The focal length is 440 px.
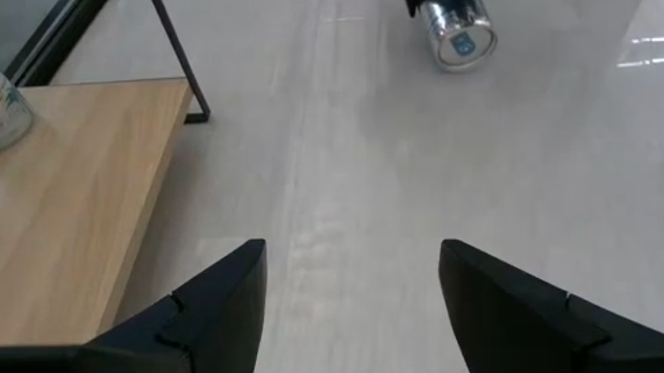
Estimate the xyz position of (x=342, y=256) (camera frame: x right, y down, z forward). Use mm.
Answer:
(7, 47, 299)

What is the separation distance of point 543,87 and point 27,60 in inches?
20.85

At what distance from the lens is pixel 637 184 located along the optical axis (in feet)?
1.02

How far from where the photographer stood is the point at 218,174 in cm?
35.7

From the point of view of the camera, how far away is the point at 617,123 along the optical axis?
1.133 ft

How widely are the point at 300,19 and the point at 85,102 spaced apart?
0.794ft

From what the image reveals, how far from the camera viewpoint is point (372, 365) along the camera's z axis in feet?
0.83

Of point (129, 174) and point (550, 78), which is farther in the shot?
point (550, 78)

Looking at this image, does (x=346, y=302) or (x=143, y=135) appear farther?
(x=143, y=135)

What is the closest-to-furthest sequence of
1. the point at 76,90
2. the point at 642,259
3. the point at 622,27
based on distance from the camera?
the point at 642,259 → the point at 76,90 → the point at 622,27

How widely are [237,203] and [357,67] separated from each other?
182 mm

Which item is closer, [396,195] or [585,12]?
[396,195]

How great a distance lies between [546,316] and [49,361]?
0.07 m

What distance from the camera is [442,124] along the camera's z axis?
1.198 ft

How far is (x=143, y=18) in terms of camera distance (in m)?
0.53

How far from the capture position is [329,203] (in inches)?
12.91

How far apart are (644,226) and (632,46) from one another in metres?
0.19

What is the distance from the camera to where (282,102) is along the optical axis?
1.323 feet

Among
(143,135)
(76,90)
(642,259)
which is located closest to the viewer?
(642,259)

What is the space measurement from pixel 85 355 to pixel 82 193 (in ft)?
0.98

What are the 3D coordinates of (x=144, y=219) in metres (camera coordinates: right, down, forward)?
(-0.122, 0.022, 0.282)

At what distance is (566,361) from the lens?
0.06 metres

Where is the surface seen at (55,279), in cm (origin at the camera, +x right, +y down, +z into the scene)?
(-16.4, 5.5, 25.2)
